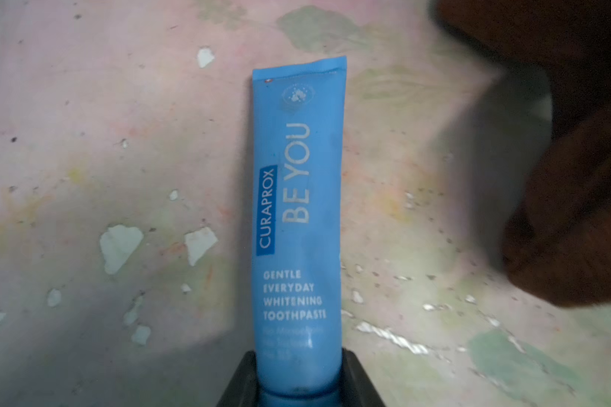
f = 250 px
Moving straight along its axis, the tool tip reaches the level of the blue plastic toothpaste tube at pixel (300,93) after 5.1 centimetres.
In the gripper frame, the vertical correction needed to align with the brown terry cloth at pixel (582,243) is 4.4 centimetres up.
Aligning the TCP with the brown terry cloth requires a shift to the right.
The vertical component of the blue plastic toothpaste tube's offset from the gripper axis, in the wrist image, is 8.2 centimetres up.
